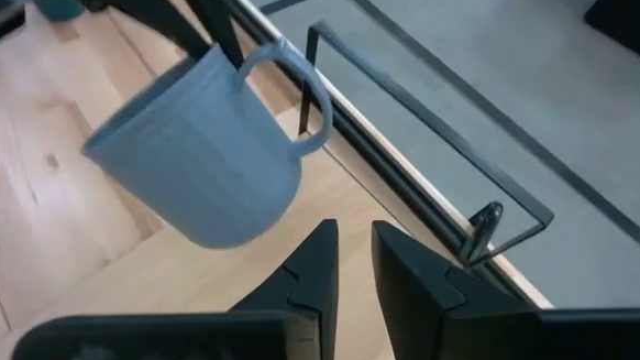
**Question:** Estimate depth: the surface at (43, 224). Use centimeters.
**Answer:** About 35.2 cm from the camera.

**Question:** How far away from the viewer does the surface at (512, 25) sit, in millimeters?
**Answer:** Roughly 1929 mm.

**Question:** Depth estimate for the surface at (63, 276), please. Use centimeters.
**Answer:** Its depth is about 33.1 cm.

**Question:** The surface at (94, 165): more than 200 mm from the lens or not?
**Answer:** yes

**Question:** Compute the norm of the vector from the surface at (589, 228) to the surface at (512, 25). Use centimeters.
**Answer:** Just about 118.3 cm.

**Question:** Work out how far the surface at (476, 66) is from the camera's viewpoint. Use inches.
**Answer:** That's 68.8 in.

